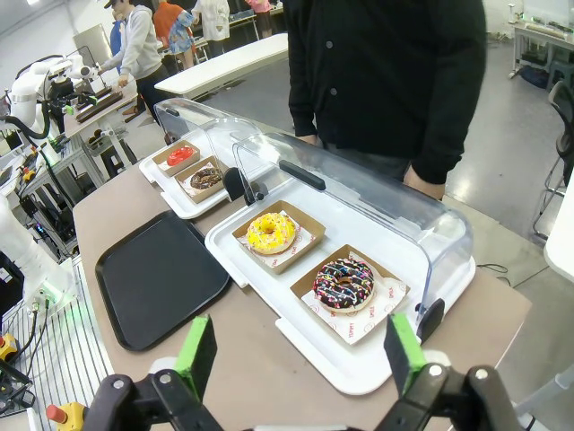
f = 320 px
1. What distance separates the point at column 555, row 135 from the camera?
approx. 1919 mm
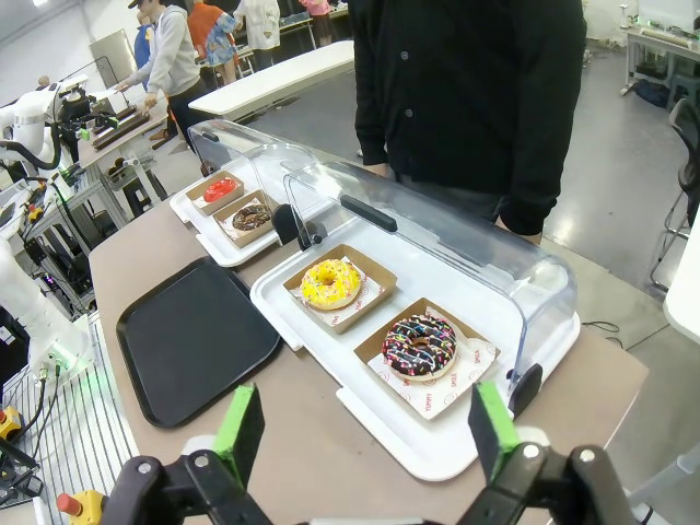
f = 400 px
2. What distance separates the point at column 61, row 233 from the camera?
approx. 2246 mm
